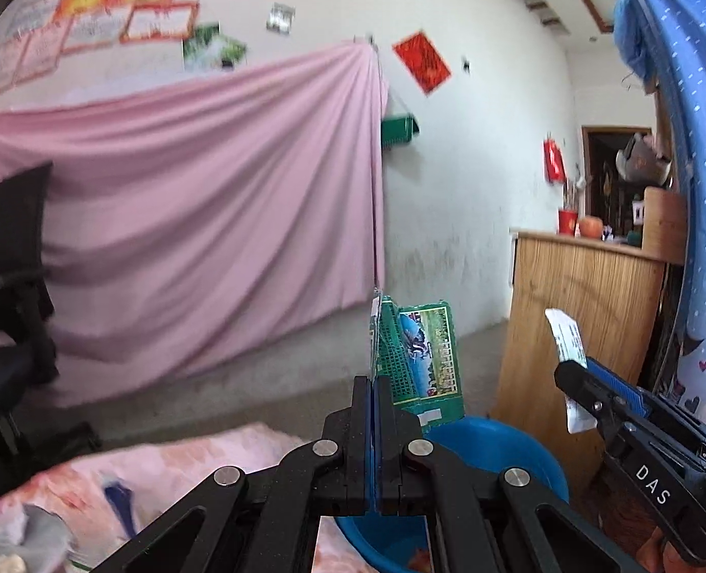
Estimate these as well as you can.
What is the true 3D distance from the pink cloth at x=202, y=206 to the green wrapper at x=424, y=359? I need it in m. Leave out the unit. 0.904
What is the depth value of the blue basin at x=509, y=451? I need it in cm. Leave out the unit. 32.5
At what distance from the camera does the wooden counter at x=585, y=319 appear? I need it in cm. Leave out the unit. 55.2
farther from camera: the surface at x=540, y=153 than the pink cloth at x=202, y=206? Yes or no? yes
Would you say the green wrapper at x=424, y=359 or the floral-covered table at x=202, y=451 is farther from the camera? floral-covered table
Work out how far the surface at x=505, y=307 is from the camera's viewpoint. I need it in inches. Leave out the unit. 78.0
